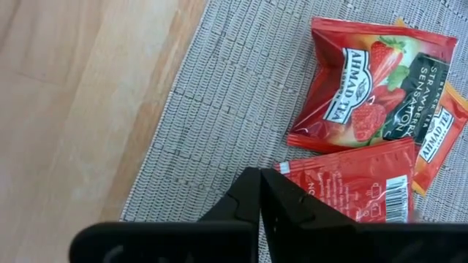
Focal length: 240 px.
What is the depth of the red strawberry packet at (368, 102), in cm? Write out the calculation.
Actual size ~ 5.6 cm
Edge pixels: (359, 147), (385, 25)
Apparent size = sqrt((385 - 359)**2 + (147 - 25)**2) = 125 px
Distance from the camera = focal length * actual size / apparent size = 240 * 5.6 / 125 = 10.8 cm
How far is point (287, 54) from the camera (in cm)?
11.2
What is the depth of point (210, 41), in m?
0.103
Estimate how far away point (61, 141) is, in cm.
8.9
